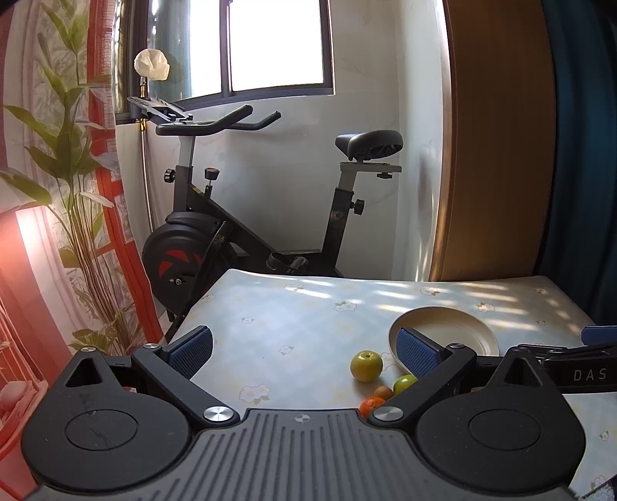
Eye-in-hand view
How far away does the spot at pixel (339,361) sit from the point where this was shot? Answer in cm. I'd say 43.5cm.
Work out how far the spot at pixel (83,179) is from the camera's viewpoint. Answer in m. 0.542m.
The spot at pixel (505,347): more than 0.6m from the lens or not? No.
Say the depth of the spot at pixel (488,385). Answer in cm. Around 6.5cm.
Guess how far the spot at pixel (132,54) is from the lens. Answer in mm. Maybe 1033mm.
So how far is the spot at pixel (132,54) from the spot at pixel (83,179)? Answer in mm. Estimated: 1091mm.
